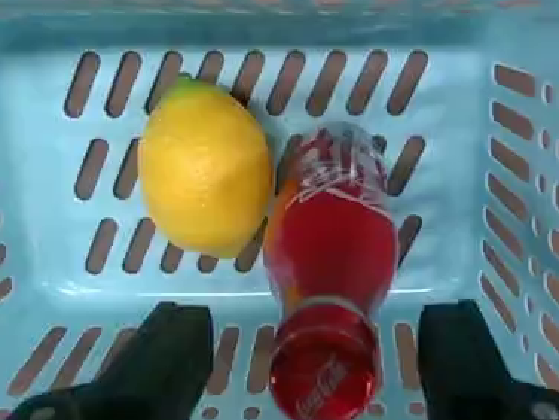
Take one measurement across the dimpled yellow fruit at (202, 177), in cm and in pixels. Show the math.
True size ≈ 7.6 cm
Edges: (176, 245), (233, 98)
Size in pixels = √((233 - 176)² + (245 - 98)²) = 158 px
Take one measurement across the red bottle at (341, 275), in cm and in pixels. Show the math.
True size ≈ 4.2 cm
Edges: (269, 275), (393, 275)
Size in pixels = 393 - 269 = 124 px
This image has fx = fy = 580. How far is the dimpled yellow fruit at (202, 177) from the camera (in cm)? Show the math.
Distance = focal length × true size / size in pixels = 580 × 7.6 / 158 = 27.9 cm
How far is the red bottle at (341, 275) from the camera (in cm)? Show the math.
Distance = focal length × true size / size in pixels = 580 × 4.2 / 124 = 19.6 cm
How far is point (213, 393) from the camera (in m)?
0.274
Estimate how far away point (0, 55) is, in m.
0.294
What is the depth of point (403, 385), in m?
0.280
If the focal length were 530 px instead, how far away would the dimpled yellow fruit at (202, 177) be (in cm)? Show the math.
Distance = focal length × true size / size in pixels = 530 × 7.6 / 158 = 25.5 cm
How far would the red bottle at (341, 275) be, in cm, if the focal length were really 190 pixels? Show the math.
Distance = focal length × true size / size in pixels = 190 × 4.2 / 124 = 6.4 cm
